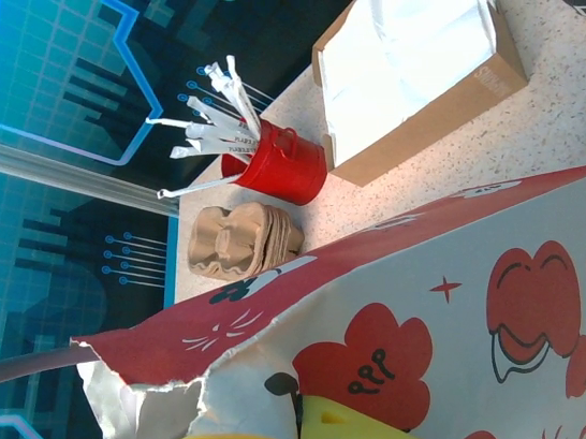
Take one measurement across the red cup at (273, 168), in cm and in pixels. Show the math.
True span ≈ 9.0 cm
Opposite edges: (265, 194), (287, 127)
Span in the image = √((287 - 265)² + (194 - 127)²) = 71 px
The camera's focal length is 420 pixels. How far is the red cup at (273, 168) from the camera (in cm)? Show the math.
Depth = focal length × true span / span in the image = 420 × 9.0 / 71 = 53.2 cm
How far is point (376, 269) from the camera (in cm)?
10.5
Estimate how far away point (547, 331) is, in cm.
14.5
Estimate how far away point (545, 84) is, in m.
0.36
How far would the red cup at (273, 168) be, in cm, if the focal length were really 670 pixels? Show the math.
Depth = focal length × true span / span in the image = 670 × 9.0 / 71 = 84.9 cm
